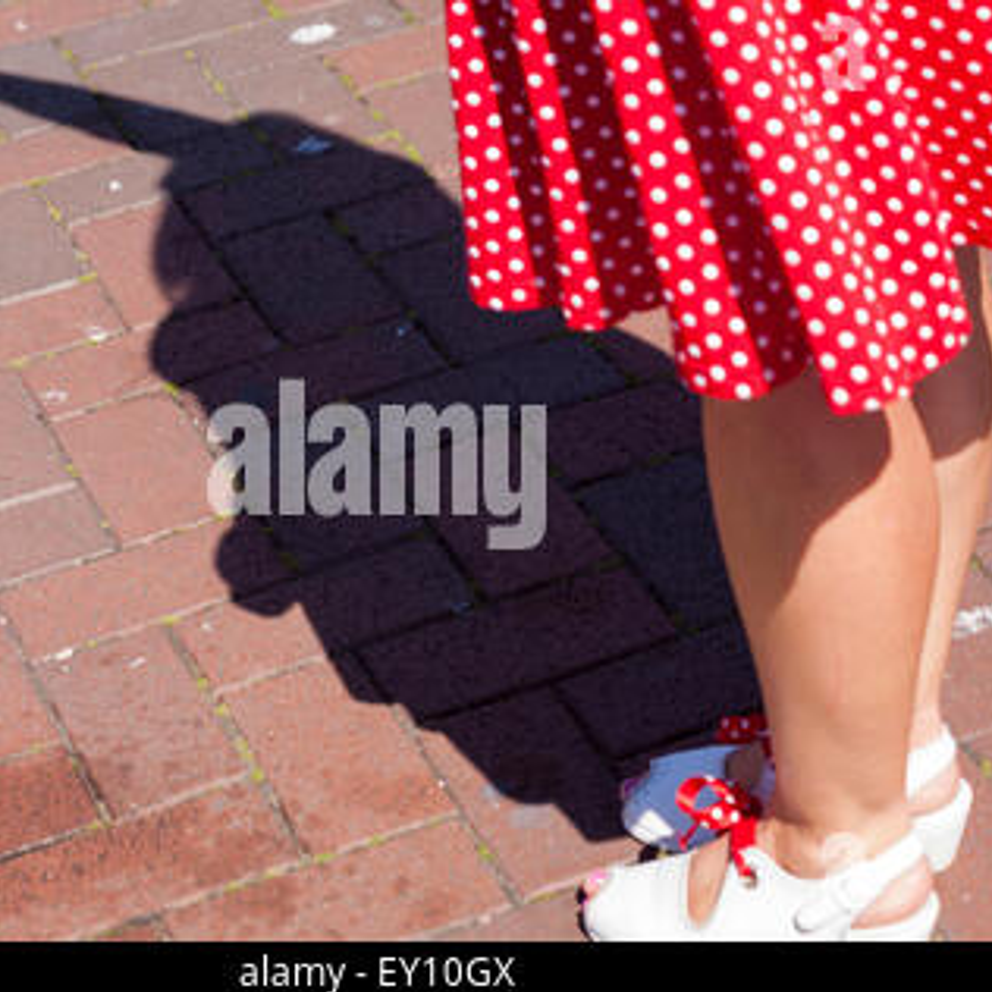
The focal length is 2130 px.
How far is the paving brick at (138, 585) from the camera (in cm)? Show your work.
Opposite edges: (3, 607), (242, 537)
Real span ≈ 33.6 cm
Span in the image = √((242 - 3)² + (607 - 537)²) = 249 px
Depth = focal length × real span / span in the image = 2130 × 33.6 / 249 = 287.4 cm
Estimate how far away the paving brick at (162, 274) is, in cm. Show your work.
Opposite edges: (73, 228), (230, 297)
Real span ≈ 27.9 cm
Span in the image = √((230 - 73)² + (297 - 228)²) = 171 px
Depth = focal length × real span / span in the image = 2130 × 27.9 / 171 = 347.5 cm
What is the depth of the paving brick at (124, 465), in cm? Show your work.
Opposite edges: (70, 461), (203, 425)
Real span ≈ 19.8 cm
Span in the image = √((203 - 70)² + (461 - 425)²) = 138 px
Depth = focal length × real span / span in the image = 2130 × 19.8 / 138 = 305.6 cm
